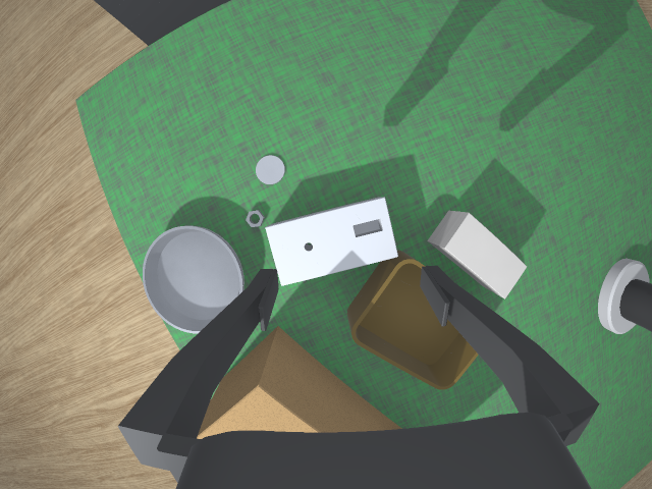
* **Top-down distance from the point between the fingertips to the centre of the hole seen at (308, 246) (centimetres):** 3
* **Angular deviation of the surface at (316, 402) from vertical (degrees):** 0
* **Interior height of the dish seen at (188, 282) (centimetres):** 2
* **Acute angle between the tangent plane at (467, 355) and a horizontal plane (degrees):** 89
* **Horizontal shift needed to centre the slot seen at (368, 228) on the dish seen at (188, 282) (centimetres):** 15
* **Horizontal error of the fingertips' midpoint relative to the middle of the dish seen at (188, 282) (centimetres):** 13
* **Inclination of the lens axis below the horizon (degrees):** 82
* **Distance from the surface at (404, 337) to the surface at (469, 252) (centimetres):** 10
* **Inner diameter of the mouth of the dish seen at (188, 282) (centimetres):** 9
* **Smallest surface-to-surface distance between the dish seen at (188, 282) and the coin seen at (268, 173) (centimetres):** 6
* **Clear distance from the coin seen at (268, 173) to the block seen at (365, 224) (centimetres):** 3
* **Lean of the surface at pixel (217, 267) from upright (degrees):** 90
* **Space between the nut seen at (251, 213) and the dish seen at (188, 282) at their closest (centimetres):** 2
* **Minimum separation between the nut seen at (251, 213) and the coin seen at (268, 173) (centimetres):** 2
